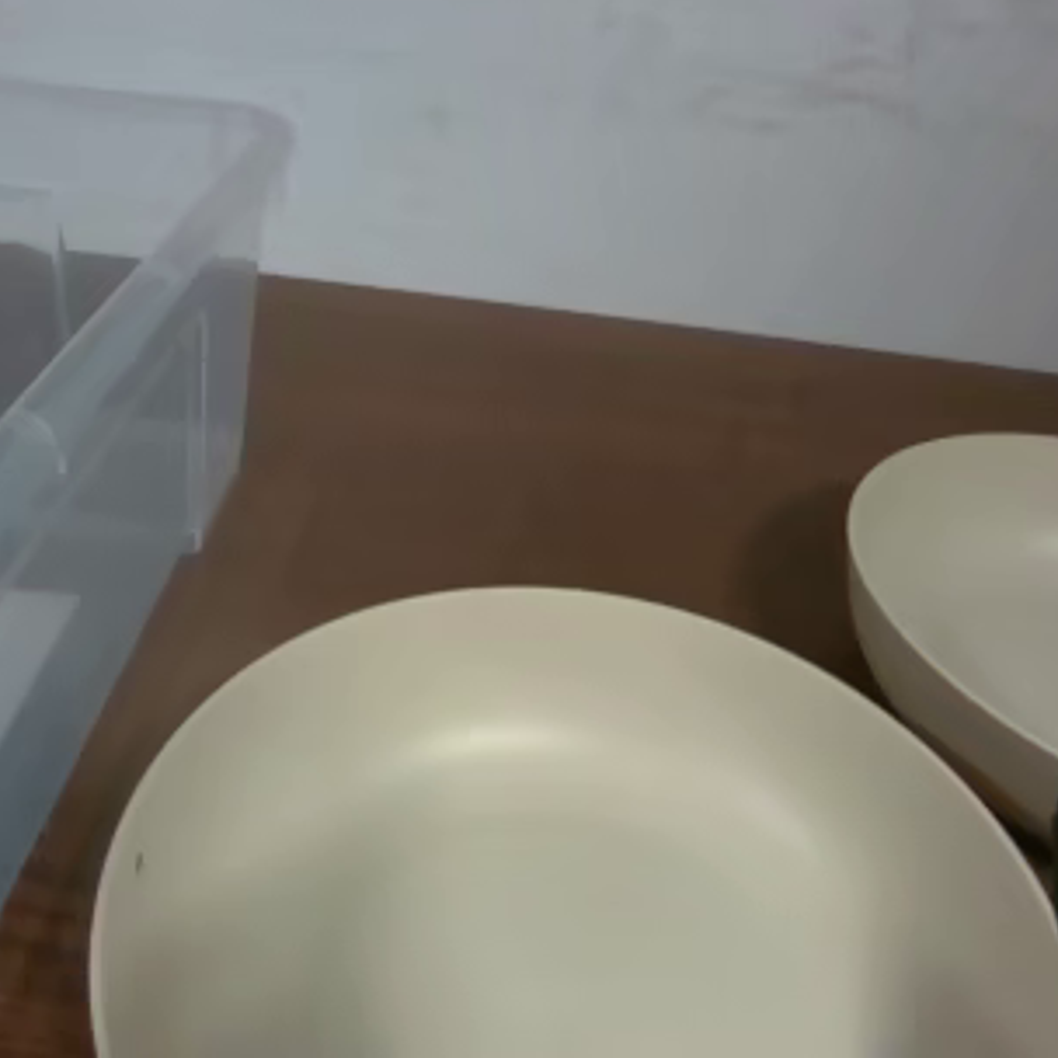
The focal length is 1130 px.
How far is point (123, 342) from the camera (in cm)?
27.1
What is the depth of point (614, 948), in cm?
28.2
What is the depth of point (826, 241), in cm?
59.8
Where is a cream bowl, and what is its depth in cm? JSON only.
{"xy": [558, 847], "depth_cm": 30.7}
